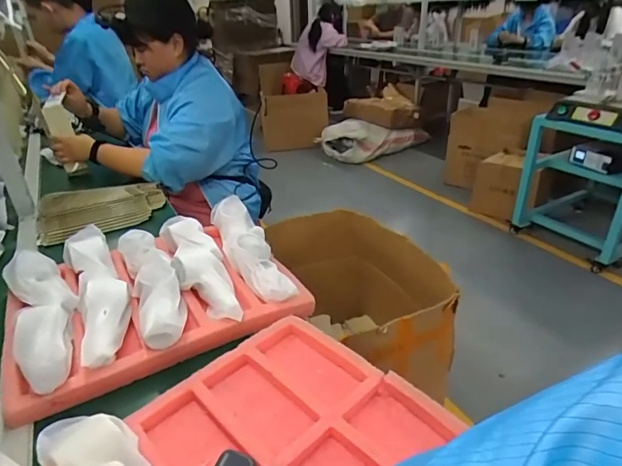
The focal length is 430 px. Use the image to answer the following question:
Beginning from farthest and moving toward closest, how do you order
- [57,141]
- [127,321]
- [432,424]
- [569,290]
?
[569,290] > [57,141] > [127,321] > [432,424]

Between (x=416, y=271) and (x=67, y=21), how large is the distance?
164.4 centimetres

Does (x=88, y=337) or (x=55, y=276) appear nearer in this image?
(x=88, y=337)

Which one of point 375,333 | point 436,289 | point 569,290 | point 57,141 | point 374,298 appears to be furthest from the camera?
point 569,290

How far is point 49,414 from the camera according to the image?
0.509 metres

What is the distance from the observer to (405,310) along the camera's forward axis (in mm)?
1419

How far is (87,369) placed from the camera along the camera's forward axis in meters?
0.527

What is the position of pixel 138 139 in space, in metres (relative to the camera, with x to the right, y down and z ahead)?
(-0.569, -0.309, 1.397)

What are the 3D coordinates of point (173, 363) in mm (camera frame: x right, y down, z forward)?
(-187, 178, 577)

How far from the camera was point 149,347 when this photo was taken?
22.03 inches

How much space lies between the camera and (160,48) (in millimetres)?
1119

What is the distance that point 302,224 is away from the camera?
1381 millimetres

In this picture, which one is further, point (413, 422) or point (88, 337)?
point (88, 337)

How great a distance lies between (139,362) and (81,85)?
150.9 cm

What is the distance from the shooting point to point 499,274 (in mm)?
1961

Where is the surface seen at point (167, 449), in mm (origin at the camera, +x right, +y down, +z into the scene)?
(-153, 231, 452)

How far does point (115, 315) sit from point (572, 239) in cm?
210.2

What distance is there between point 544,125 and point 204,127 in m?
1.486

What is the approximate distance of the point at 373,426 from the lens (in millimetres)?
470

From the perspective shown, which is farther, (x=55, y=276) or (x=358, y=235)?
(x=358, y=235)

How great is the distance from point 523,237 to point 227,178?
152.0 cm

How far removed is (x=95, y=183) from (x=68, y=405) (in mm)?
784

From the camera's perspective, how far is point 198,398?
499 mm
